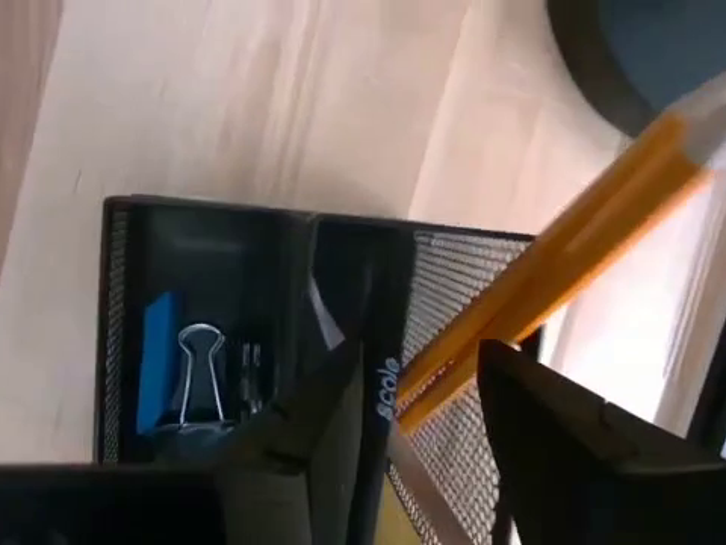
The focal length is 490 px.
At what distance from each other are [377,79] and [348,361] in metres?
0.132

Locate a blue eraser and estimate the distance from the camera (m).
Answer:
(161, 377), 0.171 m

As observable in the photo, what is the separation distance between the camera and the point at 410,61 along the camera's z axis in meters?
0.191

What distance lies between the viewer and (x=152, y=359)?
0.169m

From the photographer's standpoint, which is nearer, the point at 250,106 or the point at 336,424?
the point at 336,424

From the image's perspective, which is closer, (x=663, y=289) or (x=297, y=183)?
(x=297, y=183)

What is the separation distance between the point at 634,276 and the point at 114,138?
227mm

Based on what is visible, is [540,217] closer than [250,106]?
No

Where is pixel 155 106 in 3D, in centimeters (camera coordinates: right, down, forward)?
(-7.2, -5.7, 17.2)

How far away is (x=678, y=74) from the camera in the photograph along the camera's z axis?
0.194m

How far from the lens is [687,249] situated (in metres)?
0.234

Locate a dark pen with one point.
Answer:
[383,377]

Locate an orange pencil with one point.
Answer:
[570,227]

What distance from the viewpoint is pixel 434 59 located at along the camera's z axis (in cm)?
19.3

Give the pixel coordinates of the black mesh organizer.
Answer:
[215,227]

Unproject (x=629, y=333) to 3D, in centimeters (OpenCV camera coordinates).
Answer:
(12.9, 3.0, 23.3)

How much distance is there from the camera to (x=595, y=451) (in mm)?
59

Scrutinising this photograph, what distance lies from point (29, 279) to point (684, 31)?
0.264m

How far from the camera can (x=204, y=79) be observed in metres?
0.175

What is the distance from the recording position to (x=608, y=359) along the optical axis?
232 mm

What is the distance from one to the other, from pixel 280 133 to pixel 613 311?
0.171m

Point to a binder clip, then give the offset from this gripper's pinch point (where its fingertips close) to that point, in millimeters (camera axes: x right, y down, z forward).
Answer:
(203, 371), offset (-73, 18, 74)
